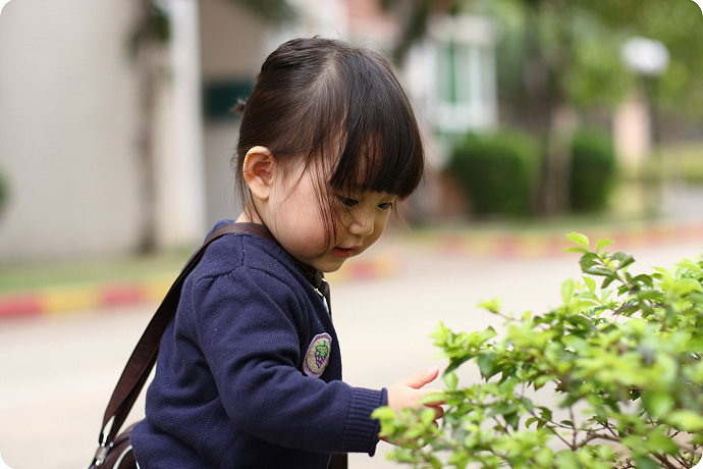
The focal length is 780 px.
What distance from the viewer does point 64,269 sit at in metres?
8.22

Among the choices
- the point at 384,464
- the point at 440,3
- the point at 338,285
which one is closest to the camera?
the point at 384,464

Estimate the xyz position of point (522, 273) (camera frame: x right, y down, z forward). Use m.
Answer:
(1.78, 0.41, 8.19)

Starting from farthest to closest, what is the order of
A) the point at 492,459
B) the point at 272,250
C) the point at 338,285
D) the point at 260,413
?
the point at 338,285
the point at 272,250
the point at 260,413
the point at 492,459

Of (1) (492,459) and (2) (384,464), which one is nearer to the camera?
(1) (492,459)

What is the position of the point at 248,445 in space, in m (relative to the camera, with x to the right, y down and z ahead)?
(-0.18, 0.37, 1.38)

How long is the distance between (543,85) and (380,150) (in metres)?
12.7

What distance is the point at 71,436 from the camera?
11.7ft

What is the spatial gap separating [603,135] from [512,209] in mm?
2856

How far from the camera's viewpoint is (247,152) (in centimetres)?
158

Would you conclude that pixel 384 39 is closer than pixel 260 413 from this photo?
No

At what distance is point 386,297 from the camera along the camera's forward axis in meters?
7.15

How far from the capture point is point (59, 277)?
7.51 metres

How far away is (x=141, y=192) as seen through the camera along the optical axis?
9.58 meters

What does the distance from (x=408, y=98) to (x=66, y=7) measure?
8.91m

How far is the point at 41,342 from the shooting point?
5520 mm

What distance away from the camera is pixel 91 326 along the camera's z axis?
6.02m

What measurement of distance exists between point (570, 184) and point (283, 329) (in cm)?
1420

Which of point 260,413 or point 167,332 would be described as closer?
point 260,413

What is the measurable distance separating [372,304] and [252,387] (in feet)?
18.3

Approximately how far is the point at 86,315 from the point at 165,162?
383 centimetres

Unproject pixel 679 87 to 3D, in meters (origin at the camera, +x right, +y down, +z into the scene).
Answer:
(6.52, -2.93, 15.62)

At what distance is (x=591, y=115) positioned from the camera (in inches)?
1046
